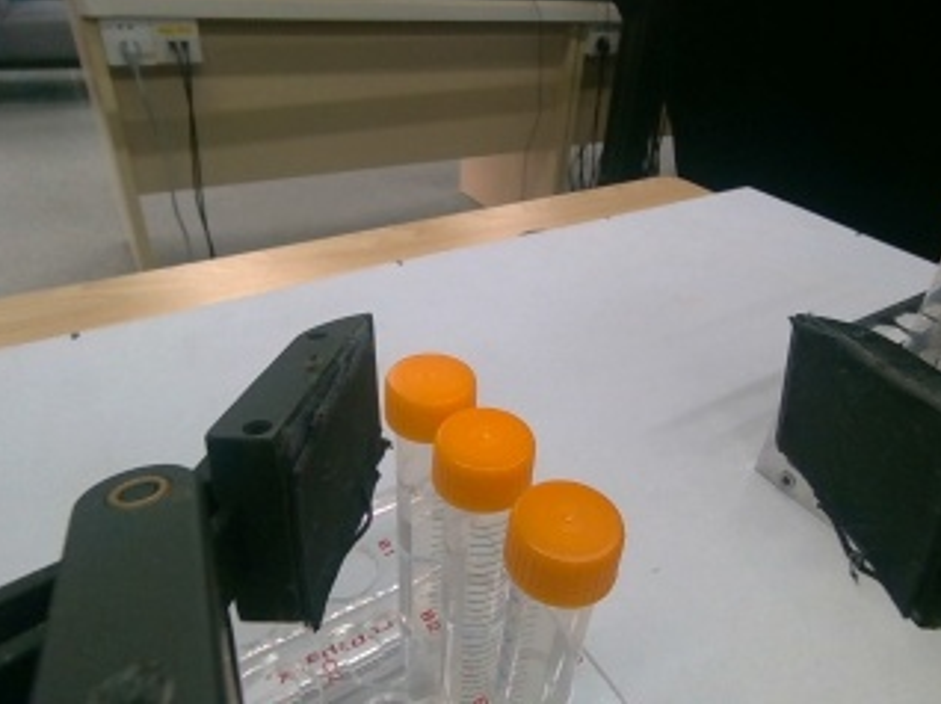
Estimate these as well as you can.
When the orange cap at <563, 533> is pulled away from the wall socket at <134, 36>, which side of the orange cap at <563, 533> goes first, right or left? Format: JSON

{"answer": "right"}

Suppose the lens faces north horizontally: is the wall socket at <134, 36> more to the east or west of the image centre? Format: JSON

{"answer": "west"}

If the wall socket at <134, 36> were moved to exactly where the orange cap at <563, 533> is, would it look smaller in the photo? Format: JSON

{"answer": "no"}

